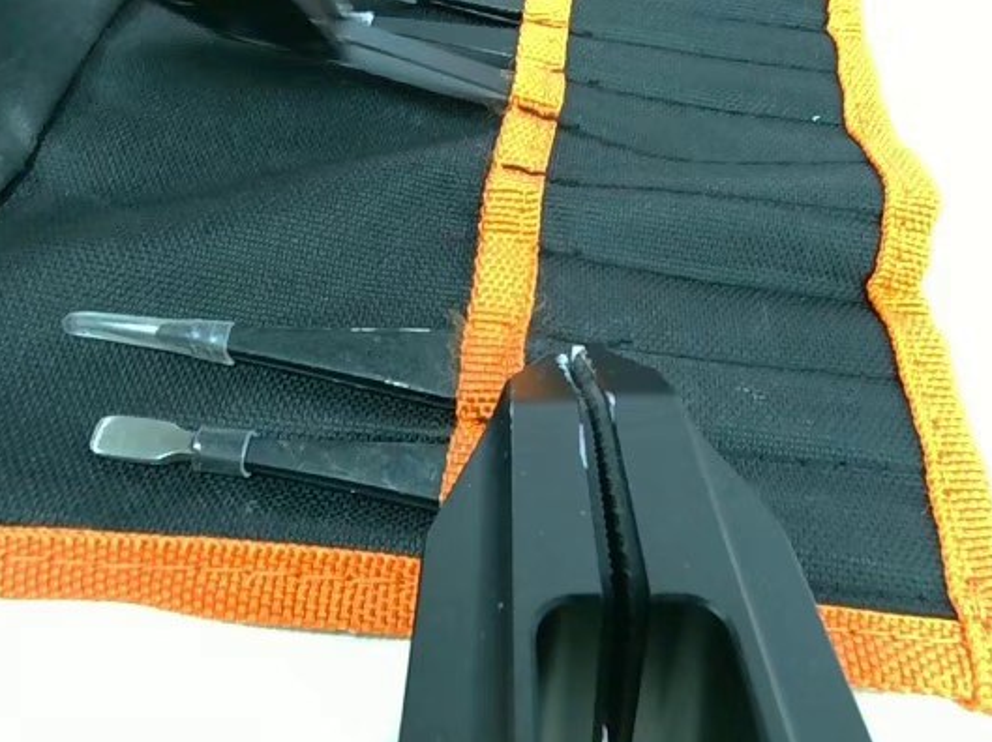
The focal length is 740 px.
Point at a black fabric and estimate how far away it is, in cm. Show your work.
Position in the image: (711, 220)
Endpoints: (541, 283), (878, 229)
Apparent size = √((878 − 541)² + (283 − 229)²) = 341 px
Actual size ≈ 5.6 cm
Distance from the camera = focal length × actual size ÷ apparent size = 740 × 5.6 ÷ 341 = 12.2 cm
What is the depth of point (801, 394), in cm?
10.7
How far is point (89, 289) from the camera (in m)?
0.108
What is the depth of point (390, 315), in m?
0.113
